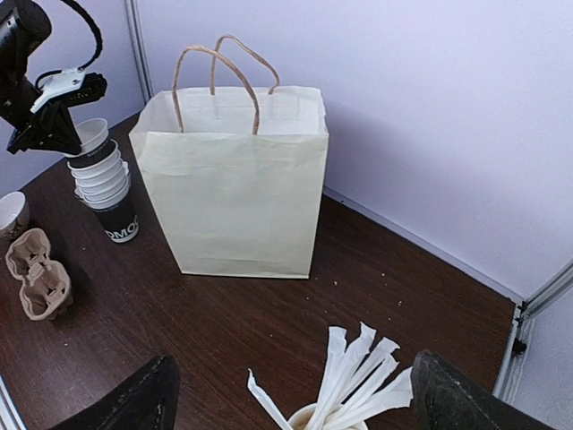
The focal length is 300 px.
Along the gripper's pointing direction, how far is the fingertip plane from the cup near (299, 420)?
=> 4 in.
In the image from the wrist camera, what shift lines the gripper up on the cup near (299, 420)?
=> 0 in to the right, then 8 in down.
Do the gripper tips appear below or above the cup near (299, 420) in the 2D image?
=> Above.
